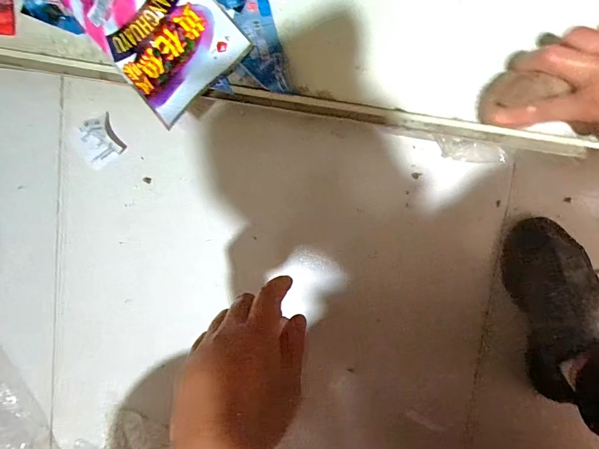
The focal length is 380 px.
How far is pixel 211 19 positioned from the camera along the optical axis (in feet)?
1.13

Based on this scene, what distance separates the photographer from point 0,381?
0.53 meters

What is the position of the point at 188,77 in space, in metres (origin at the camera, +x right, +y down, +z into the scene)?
(-0.103, -0.137, 0.351)

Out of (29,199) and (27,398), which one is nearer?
(27,398)

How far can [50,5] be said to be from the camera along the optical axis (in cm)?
35.9

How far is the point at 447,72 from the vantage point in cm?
37.0

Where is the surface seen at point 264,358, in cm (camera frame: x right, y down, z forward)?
(-2.3, 8.7, 24.5)

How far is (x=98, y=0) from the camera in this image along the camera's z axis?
1.079ft

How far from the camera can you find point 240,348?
241 millimetres

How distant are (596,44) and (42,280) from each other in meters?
0.82

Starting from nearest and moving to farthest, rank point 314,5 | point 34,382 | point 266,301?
point 266,301, point 314,5, point 34,382

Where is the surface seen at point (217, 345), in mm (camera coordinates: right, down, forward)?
(-53, 78, 243)

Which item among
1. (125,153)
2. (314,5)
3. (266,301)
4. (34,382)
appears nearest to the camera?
(266,301)

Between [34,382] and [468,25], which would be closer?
[468,25]

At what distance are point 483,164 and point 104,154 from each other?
1.637ft

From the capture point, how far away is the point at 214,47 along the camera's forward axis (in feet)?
1.14

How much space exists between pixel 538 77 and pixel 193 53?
11.97 inches

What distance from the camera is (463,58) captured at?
368 mm

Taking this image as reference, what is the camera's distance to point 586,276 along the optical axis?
44.5 centimetres

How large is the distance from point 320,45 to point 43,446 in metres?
0.68

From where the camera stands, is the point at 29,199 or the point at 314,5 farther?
the point at 29,199

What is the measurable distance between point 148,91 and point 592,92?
383 millimetres

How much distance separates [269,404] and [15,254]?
573 mm
